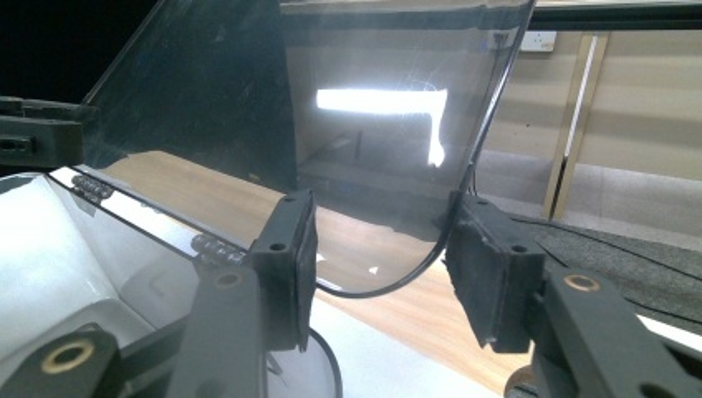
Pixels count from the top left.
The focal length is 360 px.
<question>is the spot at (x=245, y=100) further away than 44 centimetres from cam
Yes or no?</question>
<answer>no</answer>
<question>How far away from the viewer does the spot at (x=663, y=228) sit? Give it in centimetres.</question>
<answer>Seen from the camera, the spot at (x=663, y=228) lies at a depth of 122.5 centimetres.</answer>
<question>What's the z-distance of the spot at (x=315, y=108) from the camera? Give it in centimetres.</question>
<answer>The estimated depth of the spot at (x=315, y=108) from the camera is 17.7 centimetres.</answer>
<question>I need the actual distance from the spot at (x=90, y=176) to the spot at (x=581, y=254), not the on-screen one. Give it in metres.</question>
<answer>The vector from the spot at (x=90, y=176) to the spot at (x=581, y=254) has a length of 1.344 metres.</answer>
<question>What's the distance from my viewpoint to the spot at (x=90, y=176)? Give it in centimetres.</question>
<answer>Relative to the camera, the spot at (x=90, y=176) sits at a depth of 18.6 centimetres.</answer>
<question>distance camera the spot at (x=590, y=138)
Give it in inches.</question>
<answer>Seen from the camera, the spot at (x=590, y=138) lies at a depth of 43.1 inches.</answer>
